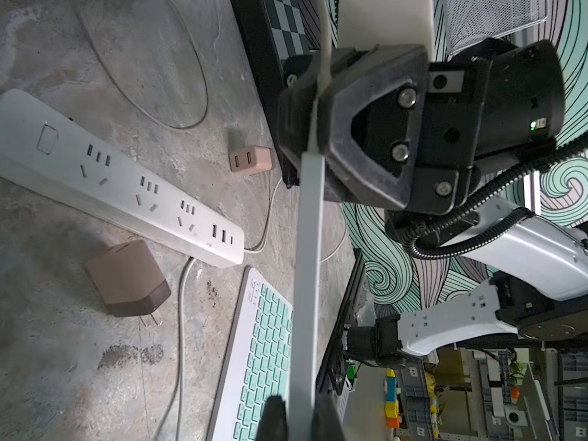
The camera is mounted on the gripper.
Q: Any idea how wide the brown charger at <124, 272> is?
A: Around 4.5 centimeters
